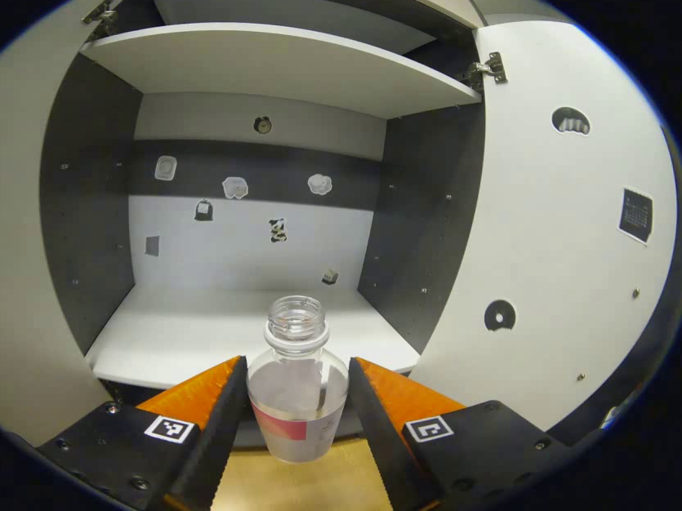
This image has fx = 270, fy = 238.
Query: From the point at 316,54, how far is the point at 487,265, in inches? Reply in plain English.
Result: Approximately 13 in.
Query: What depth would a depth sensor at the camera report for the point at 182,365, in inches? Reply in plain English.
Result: The depth is 10 in.
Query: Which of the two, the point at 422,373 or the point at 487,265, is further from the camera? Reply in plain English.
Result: I think the point at 422,373.
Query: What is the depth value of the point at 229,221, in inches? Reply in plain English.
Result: That's 17 in.
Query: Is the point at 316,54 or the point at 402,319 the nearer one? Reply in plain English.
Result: The point at 316,54 is closer.
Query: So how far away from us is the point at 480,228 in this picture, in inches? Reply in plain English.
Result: About 11 in from the camera.
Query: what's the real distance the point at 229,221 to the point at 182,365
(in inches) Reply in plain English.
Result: The distance is about 11 in.
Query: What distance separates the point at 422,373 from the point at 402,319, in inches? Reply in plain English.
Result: The distance is about 4 in.
